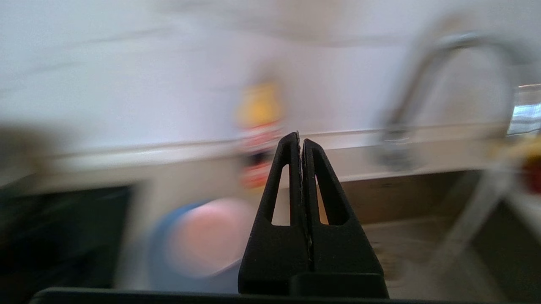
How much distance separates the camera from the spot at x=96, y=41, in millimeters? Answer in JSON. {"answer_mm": 410}
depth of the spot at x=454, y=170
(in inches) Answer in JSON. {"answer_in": 25.6}
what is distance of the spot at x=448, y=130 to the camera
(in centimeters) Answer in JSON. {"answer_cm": 70.0}
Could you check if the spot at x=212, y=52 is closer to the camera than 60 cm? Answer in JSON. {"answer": true}
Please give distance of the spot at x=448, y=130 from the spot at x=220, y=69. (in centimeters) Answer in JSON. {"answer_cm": 59.7}
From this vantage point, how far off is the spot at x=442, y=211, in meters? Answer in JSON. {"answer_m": 0.752}
